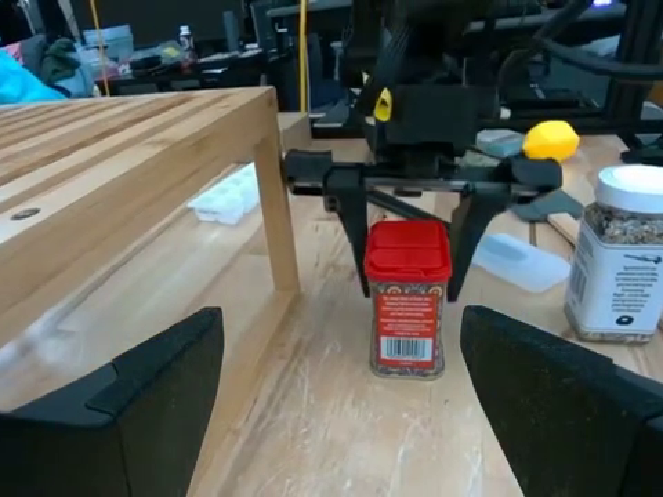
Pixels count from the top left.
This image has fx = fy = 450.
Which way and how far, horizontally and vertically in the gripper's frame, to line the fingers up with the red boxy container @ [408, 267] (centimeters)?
right: 5.5cm, then down: 3.7cm
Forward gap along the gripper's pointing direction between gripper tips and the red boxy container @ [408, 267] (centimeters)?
13.7cm
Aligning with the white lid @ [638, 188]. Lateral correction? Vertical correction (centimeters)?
right: 17.8cm, then up: 0.6cm
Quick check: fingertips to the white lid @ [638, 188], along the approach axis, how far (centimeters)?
14.2cm
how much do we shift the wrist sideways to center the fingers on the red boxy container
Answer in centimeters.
right: 5.5cm
